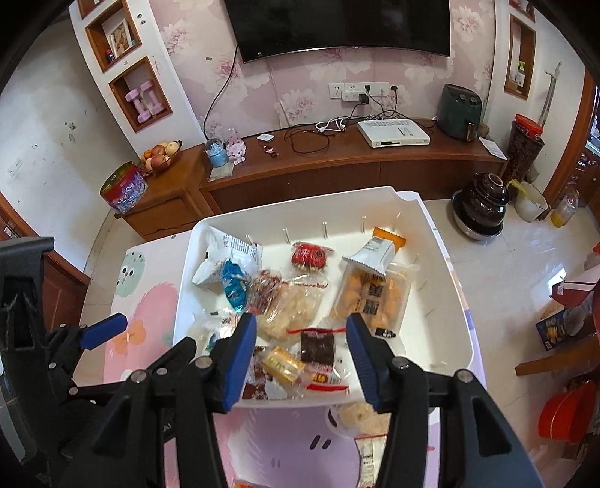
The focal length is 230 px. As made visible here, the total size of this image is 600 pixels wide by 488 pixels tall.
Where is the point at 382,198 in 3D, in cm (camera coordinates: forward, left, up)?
(29.4, -11.2, 8.2)

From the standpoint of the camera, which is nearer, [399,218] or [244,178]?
[399,218]

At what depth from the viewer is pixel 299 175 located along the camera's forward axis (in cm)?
100.2

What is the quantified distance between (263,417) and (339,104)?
1337 millimetres

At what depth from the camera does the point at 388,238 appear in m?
0.327

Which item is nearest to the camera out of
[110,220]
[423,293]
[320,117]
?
[423,293]

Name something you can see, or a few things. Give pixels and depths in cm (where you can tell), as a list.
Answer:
- dark brown square snack (316, 349): 23.7 cm
- clear biscuit pack (371, 297)
- yellow wrapped snack (281, 362): 22.9 cm

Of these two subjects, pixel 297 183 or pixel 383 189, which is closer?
pixel 383 189

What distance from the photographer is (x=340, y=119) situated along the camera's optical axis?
1089 mm

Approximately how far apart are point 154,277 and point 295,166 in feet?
2.515

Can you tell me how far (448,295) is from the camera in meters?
0.204

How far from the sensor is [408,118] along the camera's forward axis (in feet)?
3.413

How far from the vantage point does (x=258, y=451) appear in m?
0.210

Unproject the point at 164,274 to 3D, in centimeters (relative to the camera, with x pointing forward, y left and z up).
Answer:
(38.1, 25.8, -3.0)

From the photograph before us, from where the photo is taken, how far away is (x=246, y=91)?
935mm

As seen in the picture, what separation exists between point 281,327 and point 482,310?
1.057 metres

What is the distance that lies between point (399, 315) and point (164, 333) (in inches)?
13.83

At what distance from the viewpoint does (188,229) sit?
41.81 inches
